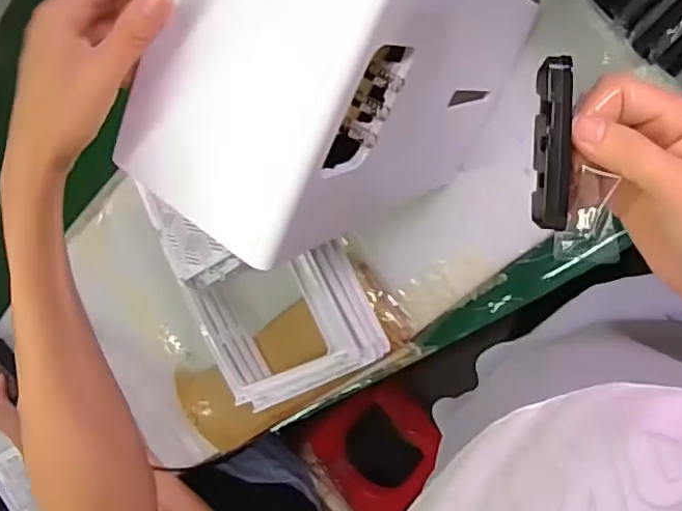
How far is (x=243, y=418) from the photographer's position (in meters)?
0.86

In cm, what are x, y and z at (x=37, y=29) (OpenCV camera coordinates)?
(-17.7, -12.3, 31.9)

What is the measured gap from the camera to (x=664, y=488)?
8.02 inches

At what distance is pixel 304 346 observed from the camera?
79.2 centimetres

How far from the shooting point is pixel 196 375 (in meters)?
0.92

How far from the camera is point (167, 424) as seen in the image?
96.7 centimetres

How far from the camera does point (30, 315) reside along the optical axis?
33.7cm

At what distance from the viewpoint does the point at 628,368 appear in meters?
0.34

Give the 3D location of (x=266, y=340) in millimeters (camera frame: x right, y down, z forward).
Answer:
(-94, 105, 794)

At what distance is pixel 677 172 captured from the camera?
9.92 inches

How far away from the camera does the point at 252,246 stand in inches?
14.24
